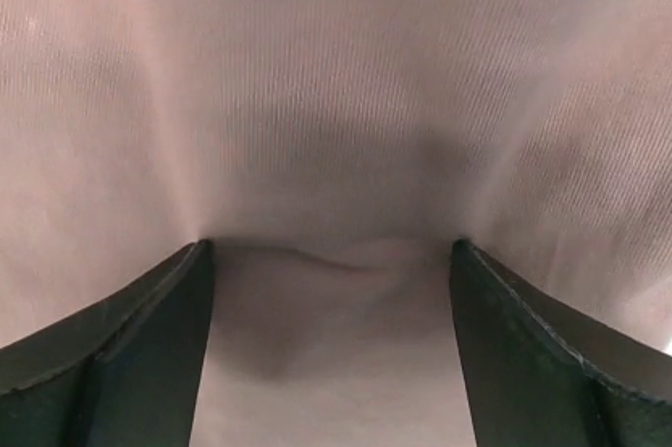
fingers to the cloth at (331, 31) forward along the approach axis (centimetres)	2.0
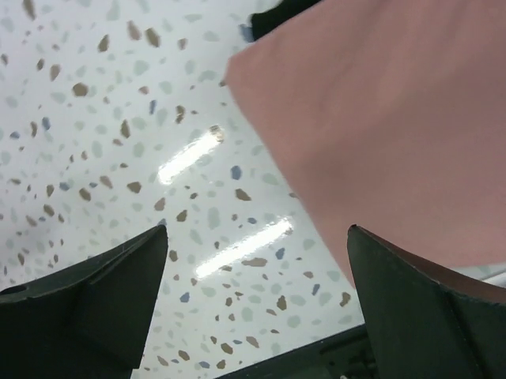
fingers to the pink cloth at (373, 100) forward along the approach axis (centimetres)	11.5
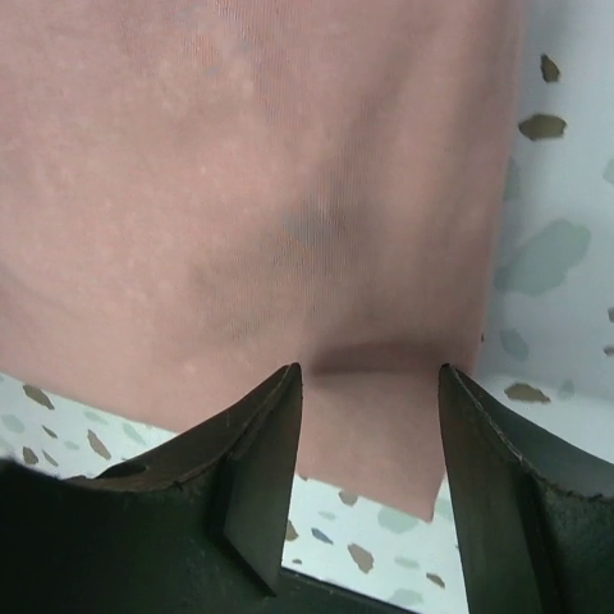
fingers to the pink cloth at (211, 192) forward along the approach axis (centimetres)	4.2
